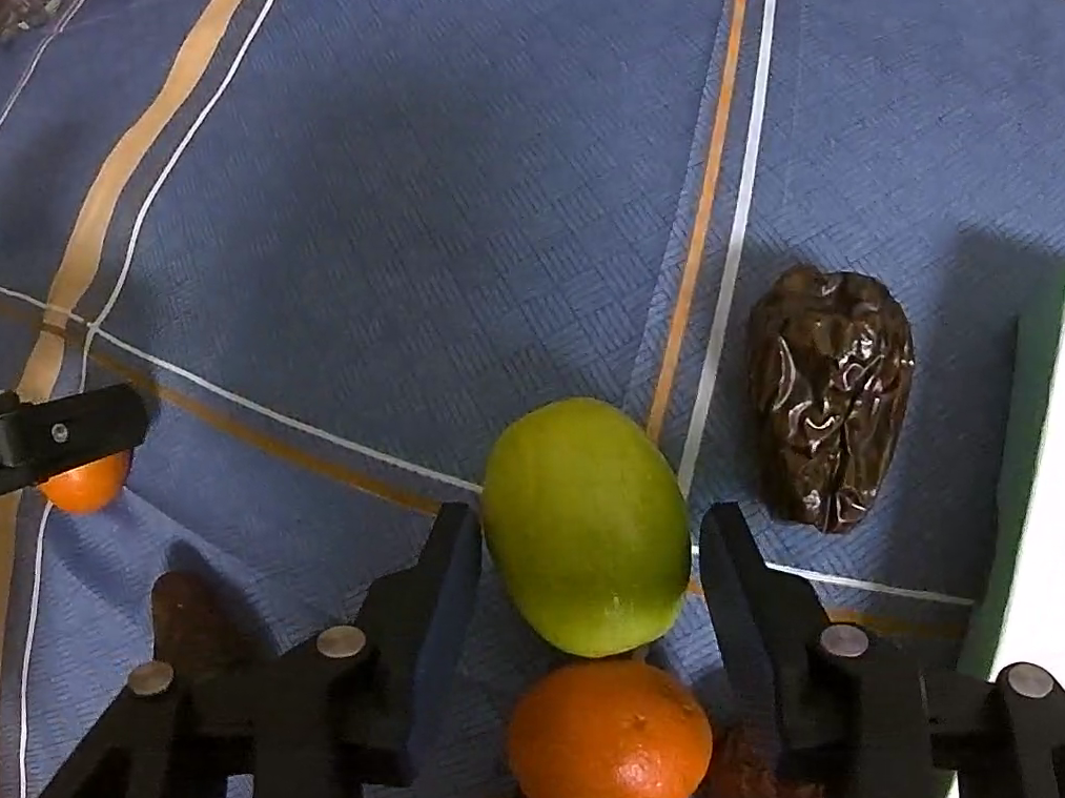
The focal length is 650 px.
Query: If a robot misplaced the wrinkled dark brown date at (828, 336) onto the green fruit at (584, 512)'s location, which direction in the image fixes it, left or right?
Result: right
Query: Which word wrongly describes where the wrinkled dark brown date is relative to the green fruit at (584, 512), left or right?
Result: left
